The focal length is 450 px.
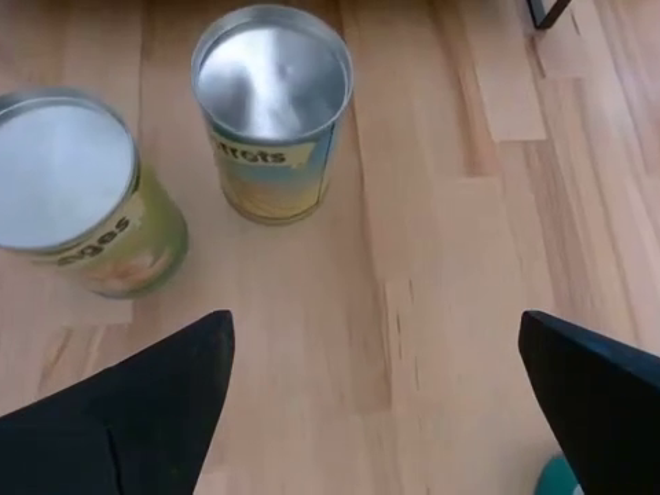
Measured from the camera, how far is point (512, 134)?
30.7cm

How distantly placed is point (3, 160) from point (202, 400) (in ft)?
0.448

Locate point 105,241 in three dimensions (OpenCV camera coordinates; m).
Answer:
(-0.088, -0.002, 0.176)

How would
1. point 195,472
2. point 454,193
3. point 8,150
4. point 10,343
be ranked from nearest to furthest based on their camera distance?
point 195,472 < point 8,150 < point 10,343 < point 454,193

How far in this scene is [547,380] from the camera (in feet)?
0.306

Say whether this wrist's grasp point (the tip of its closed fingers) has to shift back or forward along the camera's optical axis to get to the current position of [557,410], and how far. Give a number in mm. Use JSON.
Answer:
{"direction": "back", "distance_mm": 18}

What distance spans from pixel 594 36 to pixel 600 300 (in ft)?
0.695

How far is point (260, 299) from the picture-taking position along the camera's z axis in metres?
0.258

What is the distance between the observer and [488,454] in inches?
9.63

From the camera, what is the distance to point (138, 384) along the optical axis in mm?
68

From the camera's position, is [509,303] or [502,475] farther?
[509,303]

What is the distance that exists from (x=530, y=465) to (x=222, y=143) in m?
0.237

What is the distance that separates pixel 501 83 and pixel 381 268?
169 millimetres

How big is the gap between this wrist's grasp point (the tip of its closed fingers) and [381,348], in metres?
0.153

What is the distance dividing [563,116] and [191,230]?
26.8 cm

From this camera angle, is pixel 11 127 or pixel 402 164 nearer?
pixel 11 127

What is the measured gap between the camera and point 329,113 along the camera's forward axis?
191mm

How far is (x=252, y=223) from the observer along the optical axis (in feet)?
0.890

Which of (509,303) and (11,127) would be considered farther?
(509,303)

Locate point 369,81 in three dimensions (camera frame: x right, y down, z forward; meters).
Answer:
(0.027, -0.115, 0.309)

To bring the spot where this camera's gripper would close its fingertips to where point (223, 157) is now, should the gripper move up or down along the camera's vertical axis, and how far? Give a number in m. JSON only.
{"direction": "up", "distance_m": 0.062}

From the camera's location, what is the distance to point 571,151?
0.308 metres

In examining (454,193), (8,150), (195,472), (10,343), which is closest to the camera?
(195,472)

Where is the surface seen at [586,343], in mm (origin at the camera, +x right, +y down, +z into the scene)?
(49, 18, 83)

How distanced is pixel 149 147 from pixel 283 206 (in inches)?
3.93

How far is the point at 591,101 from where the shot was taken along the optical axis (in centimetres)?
32.3

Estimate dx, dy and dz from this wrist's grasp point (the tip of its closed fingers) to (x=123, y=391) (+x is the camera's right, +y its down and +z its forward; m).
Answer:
(-0.044, 0.002, -0.043)
